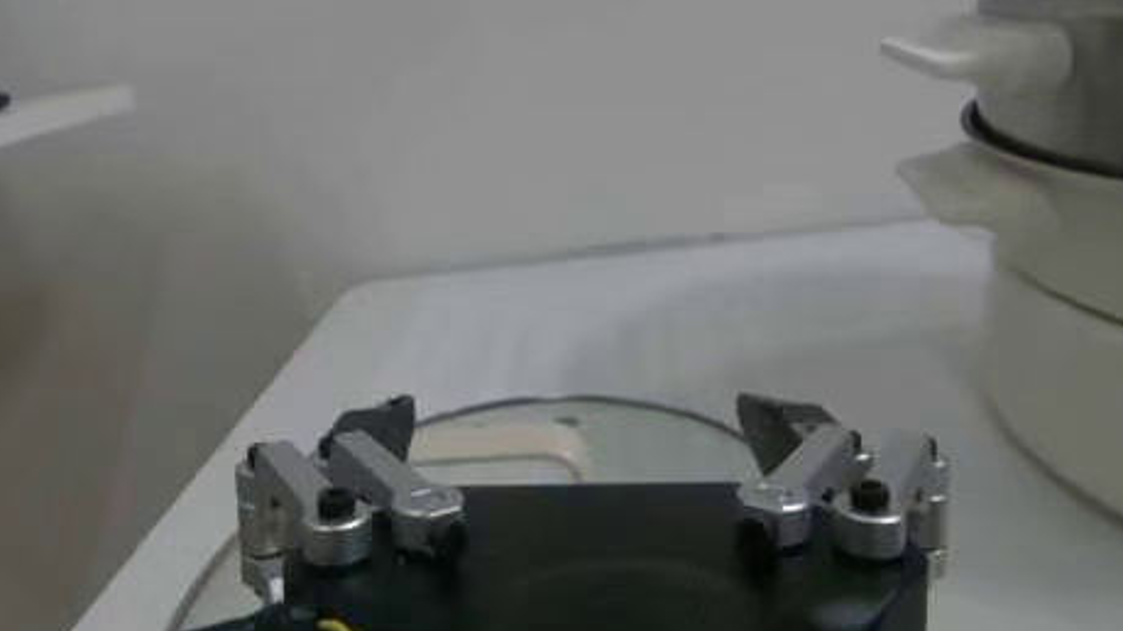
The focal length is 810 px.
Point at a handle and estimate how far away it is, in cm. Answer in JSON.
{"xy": [1004, 55], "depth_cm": 29.0}
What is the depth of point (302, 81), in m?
0.691
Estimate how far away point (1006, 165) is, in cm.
32.1
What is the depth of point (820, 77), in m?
0.654
